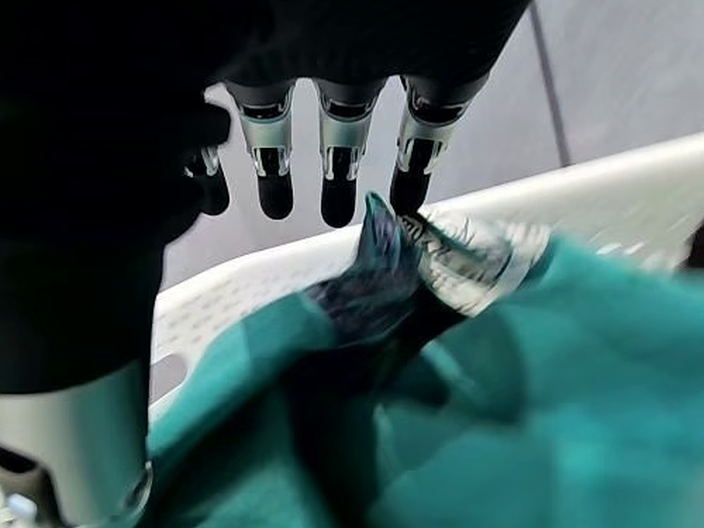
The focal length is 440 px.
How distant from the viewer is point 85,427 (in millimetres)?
61

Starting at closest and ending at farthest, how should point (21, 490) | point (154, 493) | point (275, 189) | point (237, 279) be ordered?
point (21, 490) → point (154, 493) → point (275, 189) → point (237, 279)

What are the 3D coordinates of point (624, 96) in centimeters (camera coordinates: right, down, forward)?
(27.4, -16.7, 49.4)

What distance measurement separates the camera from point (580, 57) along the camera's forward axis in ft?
1.688

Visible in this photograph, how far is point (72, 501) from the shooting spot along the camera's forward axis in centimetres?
6.5

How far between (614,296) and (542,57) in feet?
1.522

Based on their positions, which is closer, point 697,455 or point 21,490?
point 21,490

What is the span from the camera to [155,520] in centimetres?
8.9

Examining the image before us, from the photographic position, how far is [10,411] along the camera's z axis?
0.056m

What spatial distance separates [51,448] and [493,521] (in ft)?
0.347

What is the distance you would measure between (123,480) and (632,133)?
0.563 meters

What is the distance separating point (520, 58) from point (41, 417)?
24.14 inches

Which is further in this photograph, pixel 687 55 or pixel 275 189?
pixel 687 55

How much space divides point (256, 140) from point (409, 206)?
63 millimetres

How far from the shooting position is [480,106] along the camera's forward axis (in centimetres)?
61.7

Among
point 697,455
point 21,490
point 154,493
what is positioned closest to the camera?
point 21,490

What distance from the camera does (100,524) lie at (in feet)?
0.228

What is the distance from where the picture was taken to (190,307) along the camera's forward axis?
25.1cm

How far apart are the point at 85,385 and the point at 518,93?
60.9cm

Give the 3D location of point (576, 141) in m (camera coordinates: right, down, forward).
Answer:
(0.251, -0.136, 0.541)

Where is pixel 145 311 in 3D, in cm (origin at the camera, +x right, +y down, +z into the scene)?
(-3.1, 0.7, 6.3)

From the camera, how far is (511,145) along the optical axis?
60.1cm
